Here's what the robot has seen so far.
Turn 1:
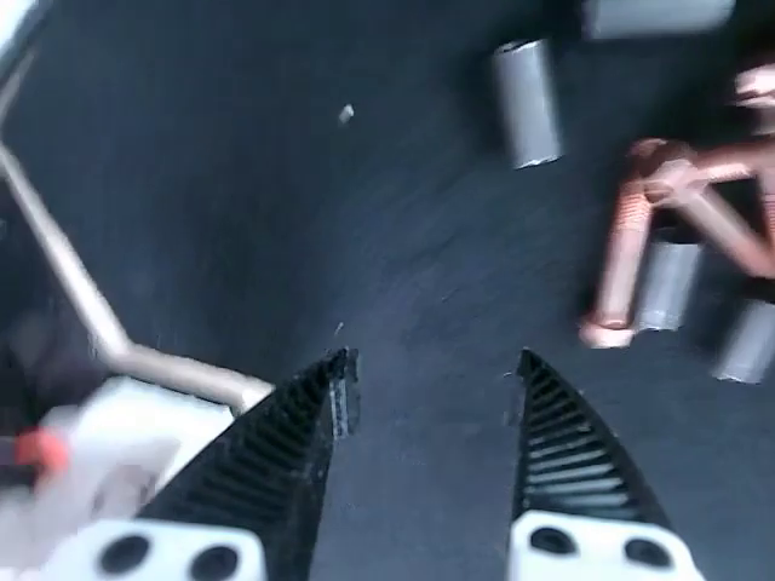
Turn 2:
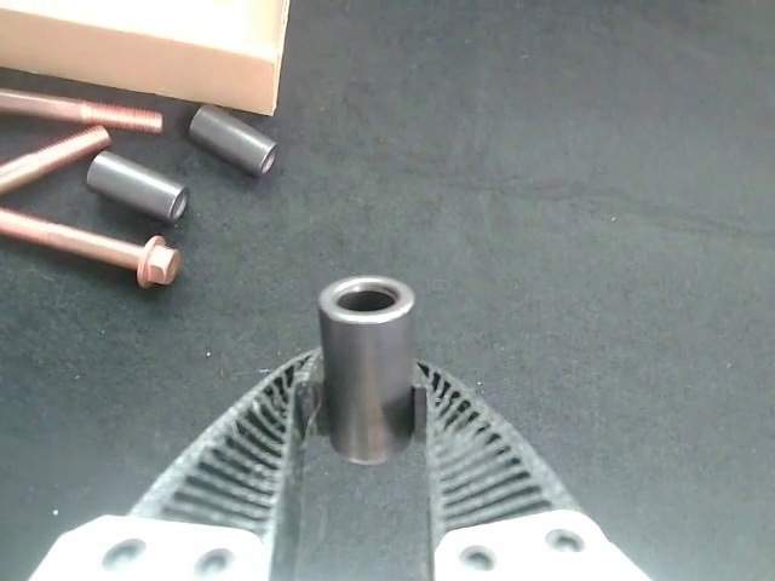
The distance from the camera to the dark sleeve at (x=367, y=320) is 0.109 m.
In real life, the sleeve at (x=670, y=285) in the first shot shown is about 0.034 m long.
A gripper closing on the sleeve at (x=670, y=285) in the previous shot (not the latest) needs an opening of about 0.019 m.
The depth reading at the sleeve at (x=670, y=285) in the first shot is 0.197 m.
